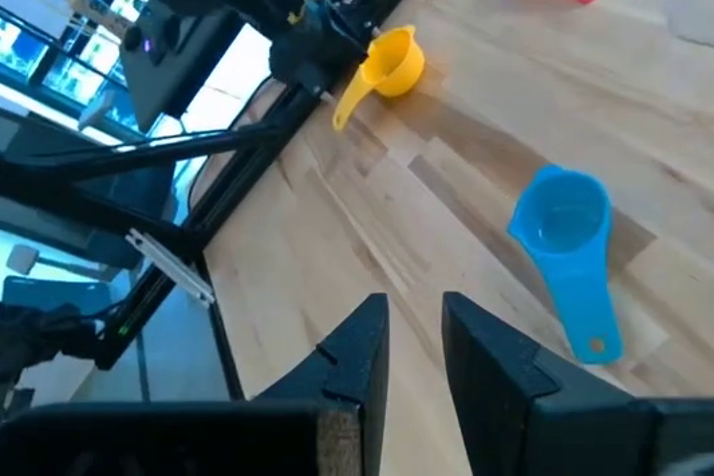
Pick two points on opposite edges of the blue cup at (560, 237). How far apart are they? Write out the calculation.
True span ≈ 12.7 cm
Edge pixels: (555, 166), (569, 344)
Span in the image = √((569 - 555)² + (344 - 166)²) = 179 px
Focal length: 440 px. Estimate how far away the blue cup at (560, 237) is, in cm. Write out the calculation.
Depth = focal length × true span / span in the image = 440 × 12.7 / 179 = 31.2 cm
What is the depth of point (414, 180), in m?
0.453
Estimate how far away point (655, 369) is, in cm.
26.9
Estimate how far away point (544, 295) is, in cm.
32.8
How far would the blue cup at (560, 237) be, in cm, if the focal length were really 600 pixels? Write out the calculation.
Depth = focal length × true span / span in the image = 600 × 12.7 / 179 = 42.6 cm
